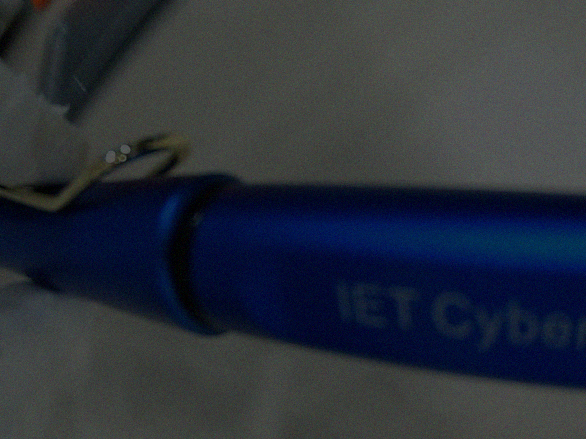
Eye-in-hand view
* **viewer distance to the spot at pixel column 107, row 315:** 109 mm
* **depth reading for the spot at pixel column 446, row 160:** 73 mm
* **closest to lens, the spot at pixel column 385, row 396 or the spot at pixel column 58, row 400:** the spot at pixel column 385, row 396
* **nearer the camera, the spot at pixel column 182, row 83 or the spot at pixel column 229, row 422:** the spot at pixel column 229, row 422
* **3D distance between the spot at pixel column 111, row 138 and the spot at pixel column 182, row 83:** 30 mm
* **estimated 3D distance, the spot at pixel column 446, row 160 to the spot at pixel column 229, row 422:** 53 mm
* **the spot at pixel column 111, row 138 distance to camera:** 135 mm
